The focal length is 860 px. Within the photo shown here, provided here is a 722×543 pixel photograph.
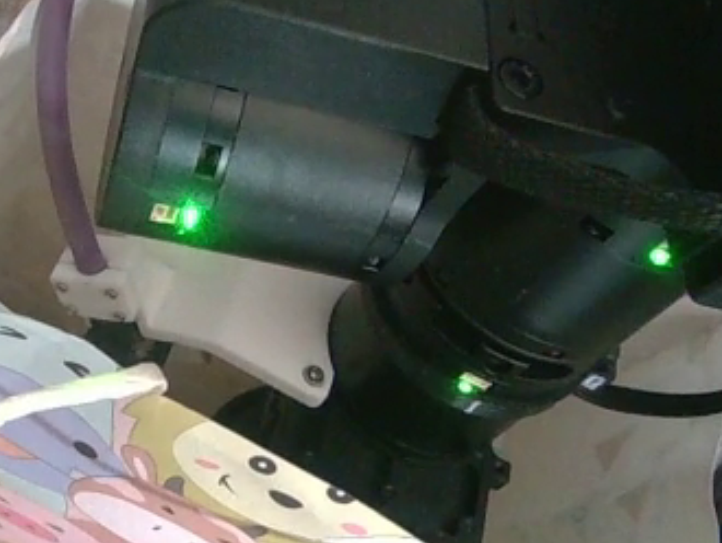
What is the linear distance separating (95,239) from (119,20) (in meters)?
0.060

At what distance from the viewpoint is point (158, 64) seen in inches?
5.04

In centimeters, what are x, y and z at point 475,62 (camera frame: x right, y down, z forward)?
(1.6, -3.0, 13.0)

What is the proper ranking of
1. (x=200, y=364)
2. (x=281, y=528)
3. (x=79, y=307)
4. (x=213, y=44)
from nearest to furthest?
(x=213, y=44), (x=281, y=528), (x=79, y=307), (x=200, y=364)

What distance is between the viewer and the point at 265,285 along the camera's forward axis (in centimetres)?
22.9

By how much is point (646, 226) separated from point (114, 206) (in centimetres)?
9.2

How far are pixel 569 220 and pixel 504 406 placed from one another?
61 millimetres

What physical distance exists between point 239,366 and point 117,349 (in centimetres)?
3.5

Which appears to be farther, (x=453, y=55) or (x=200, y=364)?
(x=200, y=364)

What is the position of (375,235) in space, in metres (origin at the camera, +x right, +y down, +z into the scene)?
(0.002, -0.006, 0.155)

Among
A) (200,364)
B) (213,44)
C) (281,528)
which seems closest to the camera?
(213,44)

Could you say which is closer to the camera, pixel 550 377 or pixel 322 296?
pixel 550 377

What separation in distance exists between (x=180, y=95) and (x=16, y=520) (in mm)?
179

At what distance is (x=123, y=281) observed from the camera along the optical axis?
0.214m

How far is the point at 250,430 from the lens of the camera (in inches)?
9.17

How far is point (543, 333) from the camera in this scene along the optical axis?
0.183 metres

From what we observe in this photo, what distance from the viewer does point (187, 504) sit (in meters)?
0.197

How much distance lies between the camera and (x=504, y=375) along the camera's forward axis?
0.197 meters

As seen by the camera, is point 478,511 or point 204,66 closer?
point 204,66

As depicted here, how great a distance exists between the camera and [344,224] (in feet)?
0.497

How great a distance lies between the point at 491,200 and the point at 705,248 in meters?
0.041

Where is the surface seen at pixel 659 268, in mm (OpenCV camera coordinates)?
(53, 0, 164)

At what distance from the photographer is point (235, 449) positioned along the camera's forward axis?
170 millimetres
